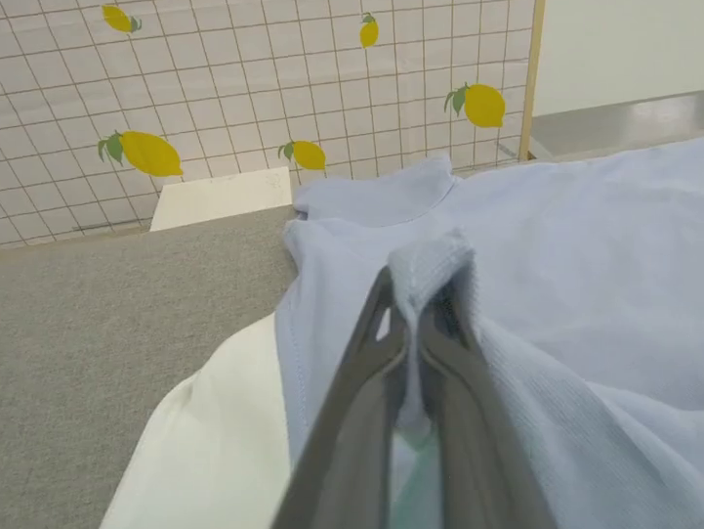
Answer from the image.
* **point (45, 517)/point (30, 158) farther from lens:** point (30, 158)
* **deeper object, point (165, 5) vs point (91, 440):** point (165, 5)
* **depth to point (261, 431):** 21.2 cm
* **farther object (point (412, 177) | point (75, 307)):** point (412, 177)
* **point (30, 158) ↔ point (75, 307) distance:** 63.0 cm
